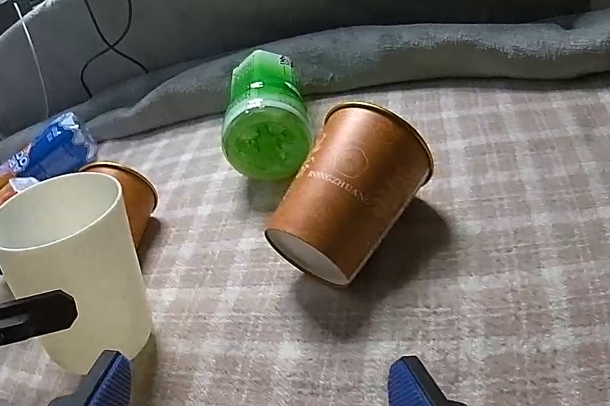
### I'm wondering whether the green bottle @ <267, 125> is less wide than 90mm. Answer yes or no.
yes

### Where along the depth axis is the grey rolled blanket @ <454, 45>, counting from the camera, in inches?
About 10.9in from the camera.

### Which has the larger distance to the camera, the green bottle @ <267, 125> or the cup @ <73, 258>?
The green bottle is the farther one.

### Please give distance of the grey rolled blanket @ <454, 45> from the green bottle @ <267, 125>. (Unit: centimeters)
It's about 17.4cm.

